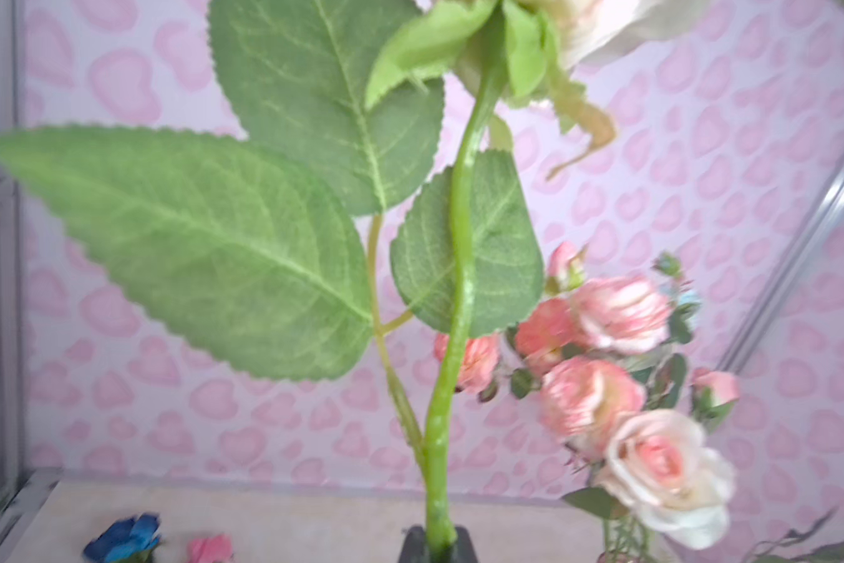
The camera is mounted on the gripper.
If the gripper fingers can only open to 40 millimeters, is the pink rosebud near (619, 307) too wide to fit between them? Reply YES or NO.
YES
In the photo, compared with the dark blue rose, is the pink rosebud down or up?
up
When the pink rosebud is moved to the dark blue rose, does it go right or left in the photo?
left
Answer farther or closer: relative to the camera, which way must the pink rosebud move to reach the dark blue rose?
farther
